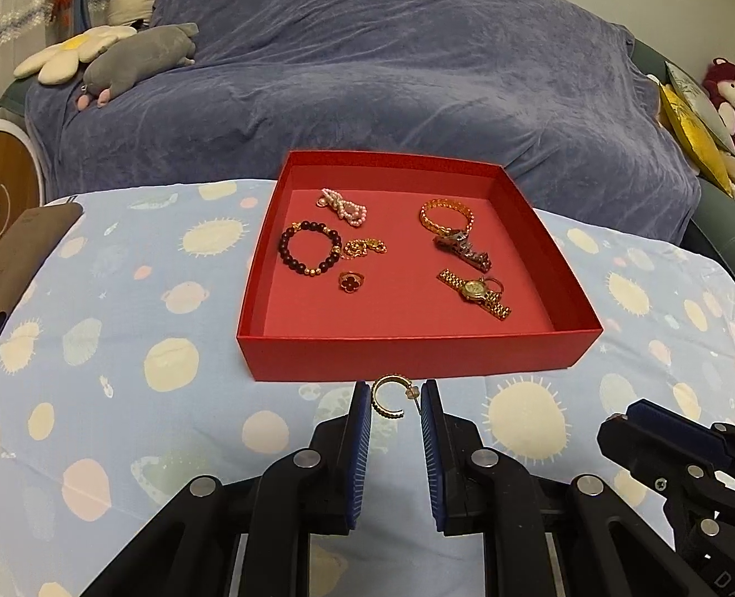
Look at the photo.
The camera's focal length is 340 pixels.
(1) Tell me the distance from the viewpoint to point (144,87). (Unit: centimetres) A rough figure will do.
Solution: About 70cm.
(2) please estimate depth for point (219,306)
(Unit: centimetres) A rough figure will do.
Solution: Depth: 25cm.
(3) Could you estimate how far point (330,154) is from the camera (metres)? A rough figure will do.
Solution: About 0.34m from the camera.
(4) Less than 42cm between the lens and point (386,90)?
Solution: No
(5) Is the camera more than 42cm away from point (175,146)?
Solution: Yes
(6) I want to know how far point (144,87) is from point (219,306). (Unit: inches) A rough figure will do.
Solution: Around 37in.
